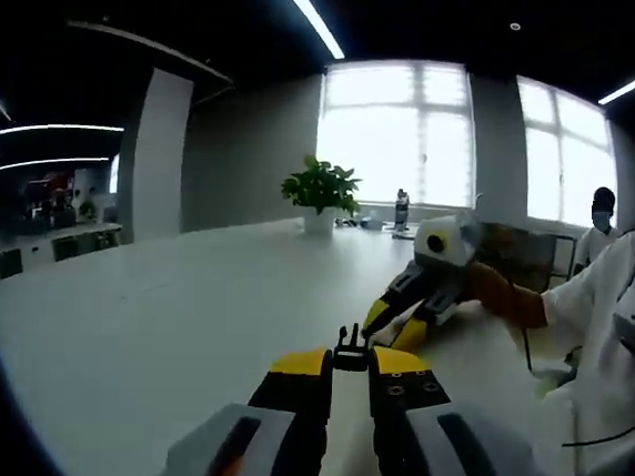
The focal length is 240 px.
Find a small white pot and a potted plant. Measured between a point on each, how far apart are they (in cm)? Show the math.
Small white pot: pixel (318, 224), depth ≈ 103.6 cm
Potted plant: pixel (323, 189), depth ≈ 101.8 cm
Gap in the image plane ≈ 15.8 cm
Depth gap = 103.6 - 101.8 = 1.8 cm
Total distance = sqrt(gap in the image plane^2 + depth gap^2) = sqrt(15.8^2 + 1.8^2) = 15.9 cm
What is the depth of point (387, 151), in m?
2.358
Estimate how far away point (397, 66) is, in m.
2.144
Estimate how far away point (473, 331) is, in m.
0.264
